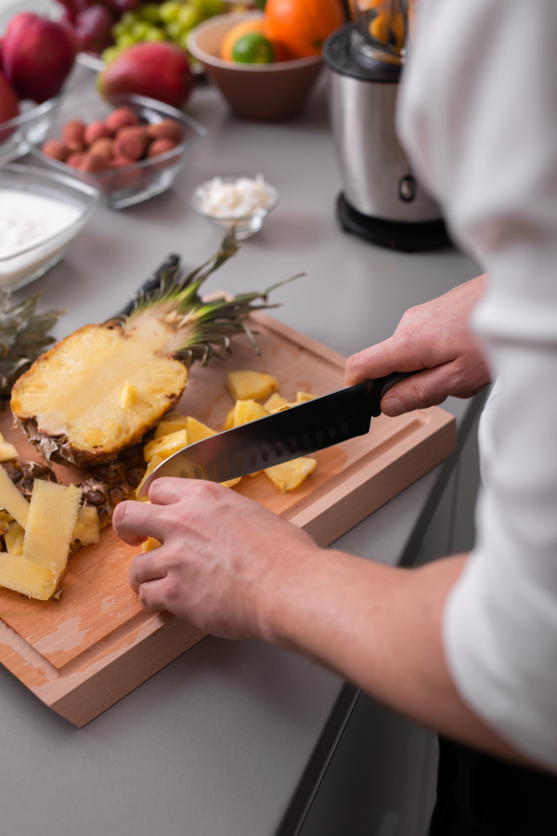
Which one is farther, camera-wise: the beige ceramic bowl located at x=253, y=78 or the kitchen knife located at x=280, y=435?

the beige ceramic bowl

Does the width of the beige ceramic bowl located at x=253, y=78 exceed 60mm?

yes

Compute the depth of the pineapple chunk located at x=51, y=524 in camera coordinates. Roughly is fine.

682mm

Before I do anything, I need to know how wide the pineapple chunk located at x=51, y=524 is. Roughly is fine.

31mm

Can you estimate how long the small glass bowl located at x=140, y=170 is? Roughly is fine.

170mm

